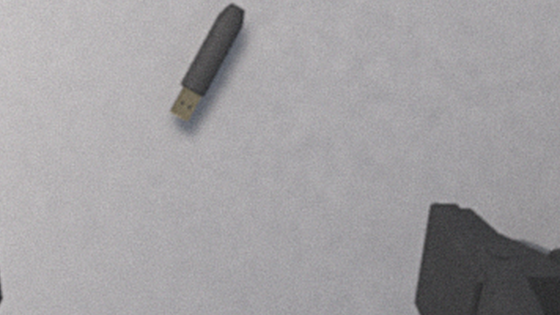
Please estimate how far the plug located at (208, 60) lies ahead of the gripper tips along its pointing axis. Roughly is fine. 5in.
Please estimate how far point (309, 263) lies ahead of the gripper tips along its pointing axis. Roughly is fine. 5in.
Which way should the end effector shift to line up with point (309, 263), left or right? Right.
